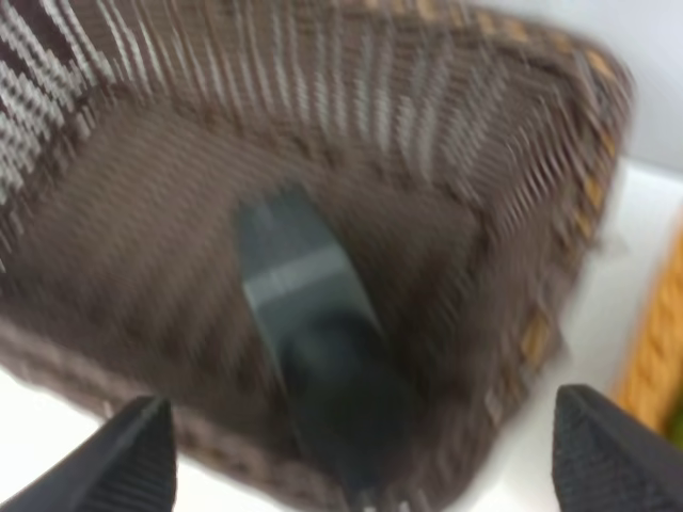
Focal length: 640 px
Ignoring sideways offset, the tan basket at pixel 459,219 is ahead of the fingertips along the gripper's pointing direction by 214 mm.
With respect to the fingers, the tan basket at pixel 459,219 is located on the right.
